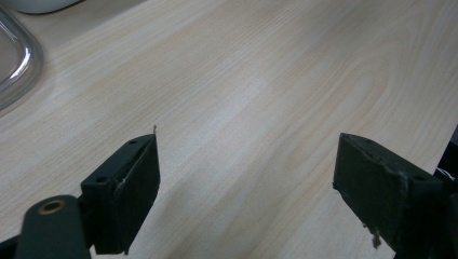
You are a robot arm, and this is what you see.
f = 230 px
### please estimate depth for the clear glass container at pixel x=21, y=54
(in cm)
15.2 cm

